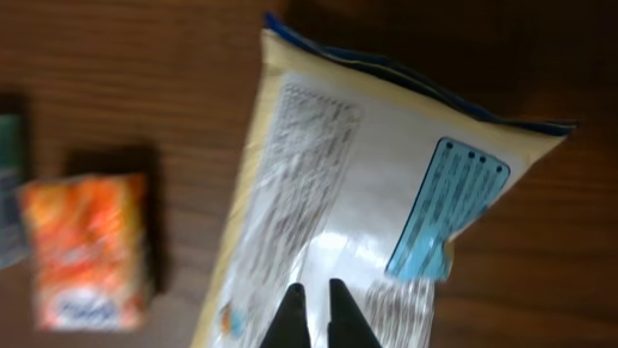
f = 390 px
Taking 3.5 inches as the threshold, is the spot at pixel 599,196 beyond it from the camera?
1) No 2) Yes
2)
How far off is the spot at pixel 419,1 from whoever took this picture?
1) 3.8 inches 2) 7.5 inches
2)
What depth does the camera see the spot at pixel 18,95 at?
1) 26.6 inches 2) 8.0 inches 3) 14.6 inches 4) 48.4 inches
2)
What distance is there between the spot at pixel 514,76 and the spot at pixel 149,199?
1) 7.8 inches 2) 34.9 inches 3) 12.9 inches 4) 21.2 inches
1)
Tell me how far into the scene the spot at pixel 152,159 sits, measured from the camera.
1) 8.1 inches 2) 16.5 inches
1)
